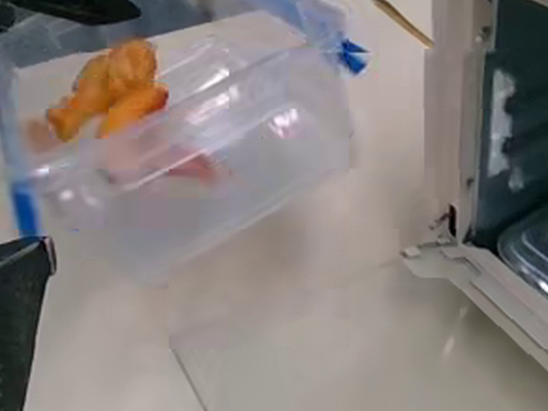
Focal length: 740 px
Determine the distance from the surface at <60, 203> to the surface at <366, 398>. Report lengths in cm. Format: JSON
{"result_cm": 16.5}
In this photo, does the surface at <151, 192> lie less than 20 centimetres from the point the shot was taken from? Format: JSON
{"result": false}
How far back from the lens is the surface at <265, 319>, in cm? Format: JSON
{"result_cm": 38.6}
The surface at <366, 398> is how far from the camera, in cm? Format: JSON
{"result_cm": 33.8}
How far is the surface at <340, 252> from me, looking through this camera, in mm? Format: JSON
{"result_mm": 420}
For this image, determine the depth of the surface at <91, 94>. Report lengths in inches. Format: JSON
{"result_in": 16.7}
